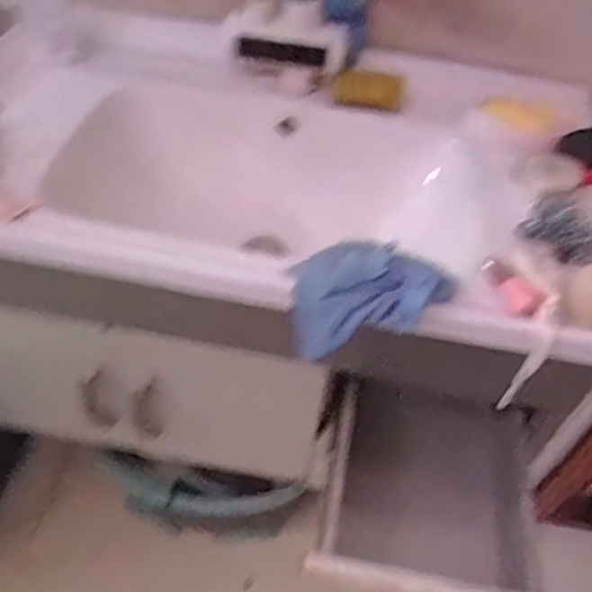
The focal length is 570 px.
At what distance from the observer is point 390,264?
0.48m

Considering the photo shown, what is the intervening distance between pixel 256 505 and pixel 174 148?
1.970ft

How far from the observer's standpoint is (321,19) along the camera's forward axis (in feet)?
2.17

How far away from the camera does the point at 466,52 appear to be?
0.77 m

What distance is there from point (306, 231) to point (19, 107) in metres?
0.39

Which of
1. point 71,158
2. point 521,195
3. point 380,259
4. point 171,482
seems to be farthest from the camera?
point 171,482

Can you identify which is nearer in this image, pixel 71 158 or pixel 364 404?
pixel 71 158

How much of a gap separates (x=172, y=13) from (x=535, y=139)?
529 millimetres

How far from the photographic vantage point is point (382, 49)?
732 millimetres

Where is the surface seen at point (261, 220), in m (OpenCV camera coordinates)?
(-0.049, -0.106, 0.803)

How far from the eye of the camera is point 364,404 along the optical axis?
78.6cm

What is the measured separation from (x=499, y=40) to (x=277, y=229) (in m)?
0.40

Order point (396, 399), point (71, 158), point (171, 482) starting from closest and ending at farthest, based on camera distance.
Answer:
point (71, 158)
point (396, 399)
point (171, 482)

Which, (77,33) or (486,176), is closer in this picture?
(486,176)

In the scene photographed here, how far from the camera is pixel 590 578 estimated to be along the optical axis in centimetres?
106.5

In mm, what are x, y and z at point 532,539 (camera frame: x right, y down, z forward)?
(459, 473, 1104)

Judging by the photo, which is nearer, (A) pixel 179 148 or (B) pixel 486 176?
(B) pixel 486 176

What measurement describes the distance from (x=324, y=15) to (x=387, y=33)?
0.10 meters

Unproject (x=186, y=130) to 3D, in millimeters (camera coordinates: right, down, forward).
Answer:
(-147, -222, 760)

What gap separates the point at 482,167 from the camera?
25.95 inches

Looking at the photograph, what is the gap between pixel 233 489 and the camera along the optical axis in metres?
0.97

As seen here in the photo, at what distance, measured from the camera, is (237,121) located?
0.76m

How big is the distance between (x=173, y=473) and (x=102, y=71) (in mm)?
630
